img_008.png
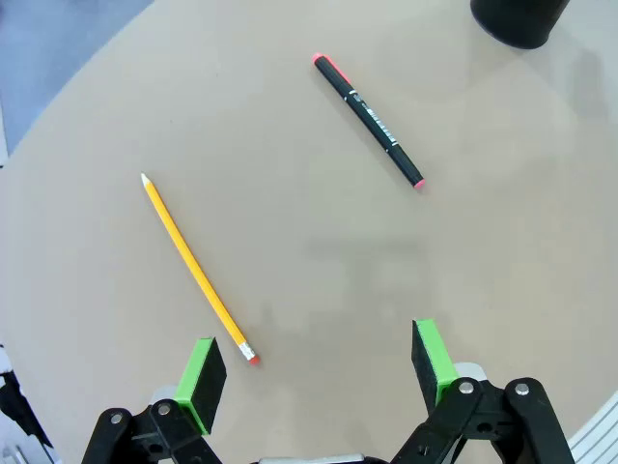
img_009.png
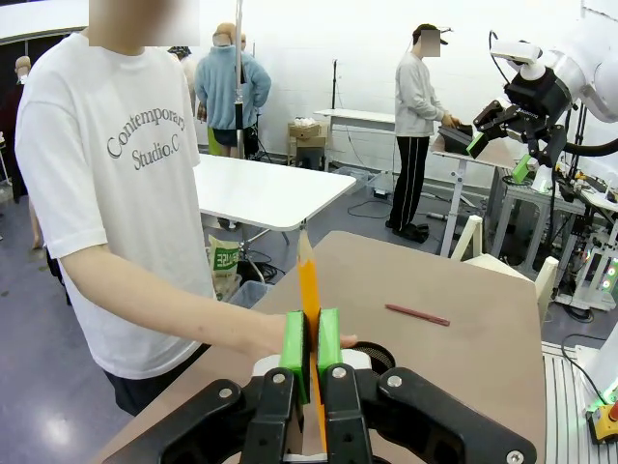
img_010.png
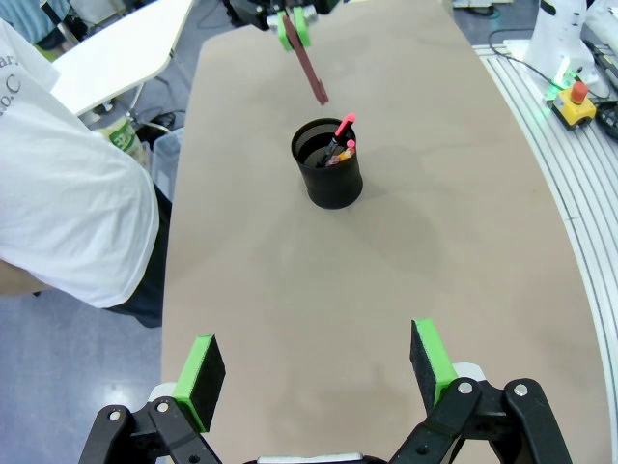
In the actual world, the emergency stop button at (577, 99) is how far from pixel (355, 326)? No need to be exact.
0.67 metres
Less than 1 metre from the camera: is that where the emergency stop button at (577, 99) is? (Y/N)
Y
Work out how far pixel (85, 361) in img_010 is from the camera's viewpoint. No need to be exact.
1.55 metres
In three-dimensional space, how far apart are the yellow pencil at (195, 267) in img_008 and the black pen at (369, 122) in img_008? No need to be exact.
0.17 metres
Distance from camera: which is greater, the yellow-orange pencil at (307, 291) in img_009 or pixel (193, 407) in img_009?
the yellow-orange pencil at (307, 291) in img_009
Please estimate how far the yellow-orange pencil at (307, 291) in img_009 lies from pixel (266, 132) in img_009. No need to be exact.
4.89 metres
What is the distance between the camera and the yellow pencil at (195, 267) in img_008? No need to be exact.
0.26 metres
